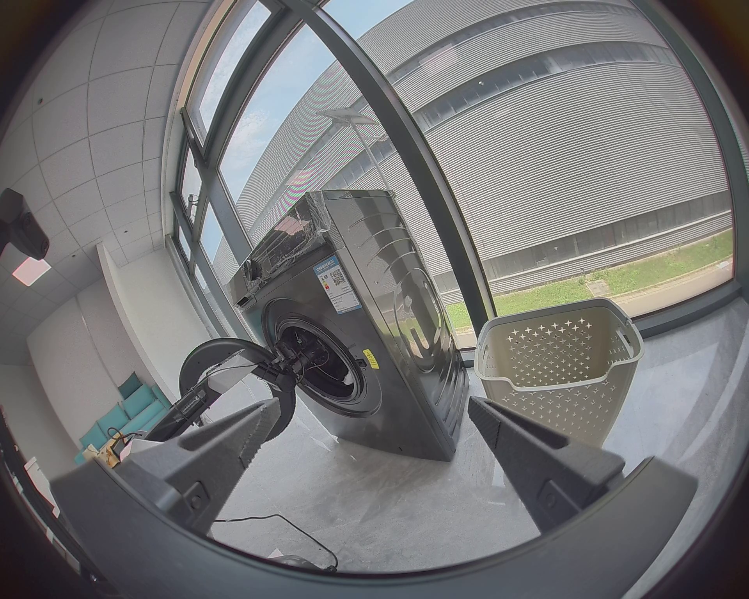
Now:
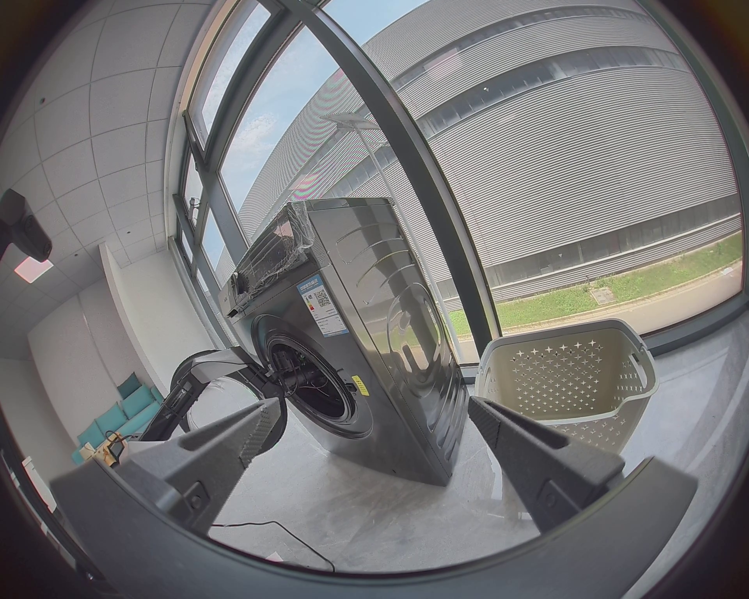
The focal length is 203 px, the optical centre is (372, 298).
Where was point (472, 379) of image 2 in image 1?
[471, 362]
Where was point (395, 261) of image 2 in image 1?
[397, 249]
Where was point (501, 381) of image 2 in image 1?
[498, 357]
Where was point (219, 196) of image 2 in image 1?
[219, 192]
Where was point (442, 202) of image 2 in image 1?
[440, 194]
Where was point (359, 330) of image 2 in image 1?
[370, 306]
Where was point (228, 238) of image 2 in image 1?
[228, 232]
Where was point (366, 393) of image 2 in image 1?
[377, 367]
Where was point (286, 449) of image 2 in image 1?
[293, 436]
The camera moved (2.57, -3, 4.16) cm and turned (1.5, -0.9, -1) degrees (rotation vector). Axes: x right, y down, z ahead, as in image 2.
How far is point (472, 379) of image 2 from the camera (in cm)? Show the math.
Match in image 1: (471, 362)
Lens distortion: too large to triangulate
Estimated depth ≈ 83.2 cm
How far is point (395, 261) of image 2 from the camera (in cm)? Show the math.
Match in image 1: (397, 249)
Lens distortion: small
Without the rotation = (397, 249) rotated by (-1.5, 0.9, 1) degrees = (401, 255)
Disparity in x = 401 - 395 = 6 px, too small to triangulate
Estimated depth ≈ 49.4 cm
